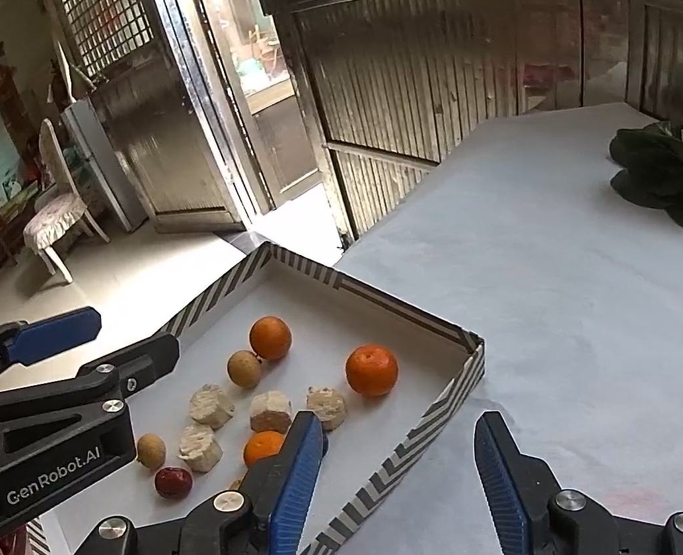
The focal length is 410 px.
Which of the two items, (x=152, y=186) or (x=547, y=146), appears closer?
(x=547, y=146)

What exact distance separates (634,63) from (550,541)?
63.4 cm

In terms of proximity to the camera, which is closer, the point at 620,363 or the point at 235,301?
the point at 620,363

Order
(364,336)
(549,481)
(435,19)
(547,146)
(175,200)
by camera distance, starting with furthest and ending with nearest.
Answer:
(175,200), (435,19), (547,146), (364,336), (549,481)

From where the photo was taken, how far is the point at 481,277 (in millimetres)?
313

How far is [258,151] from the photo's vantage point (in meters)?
1.951

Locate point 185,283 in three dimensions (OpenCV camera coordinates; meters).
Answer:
(-0.754, 0.017, 1.866)

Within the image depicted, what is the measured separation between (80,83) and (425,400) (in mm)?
2440

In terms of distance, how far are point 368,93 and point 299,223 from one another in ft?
3.622

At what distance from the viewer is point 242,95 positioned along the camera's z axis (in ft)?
5.821

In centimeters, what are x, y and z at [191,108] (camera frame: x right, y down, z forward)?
(-68.6, -76.8, 164.4)

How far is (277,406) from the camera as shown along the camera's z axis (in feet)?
0.805

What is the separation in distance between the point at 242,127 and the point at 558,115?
1.633 metres

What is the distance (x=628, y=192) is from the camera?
34.3 centimetres

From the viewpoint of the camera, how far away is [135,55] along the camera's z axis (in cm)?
153.5

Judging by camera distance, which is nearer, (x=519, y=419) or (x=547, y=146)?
(x=519, y=419)

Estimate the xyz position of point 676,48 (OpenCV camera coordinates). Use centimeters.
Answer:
(44.1, -34.1, 35.4)

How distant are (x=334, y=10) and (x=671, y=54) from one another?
71.2 cm

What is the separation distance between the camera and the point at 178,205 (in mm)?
2203

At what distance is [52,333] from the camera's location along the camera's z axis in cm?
16.2

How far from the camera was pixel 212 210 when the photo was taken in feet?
6.829

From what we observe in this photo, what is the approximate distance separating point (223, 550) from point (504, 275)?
0.966 ft

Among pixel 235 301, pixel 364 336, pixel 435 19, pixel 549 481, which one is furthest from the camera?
pixel 435 19
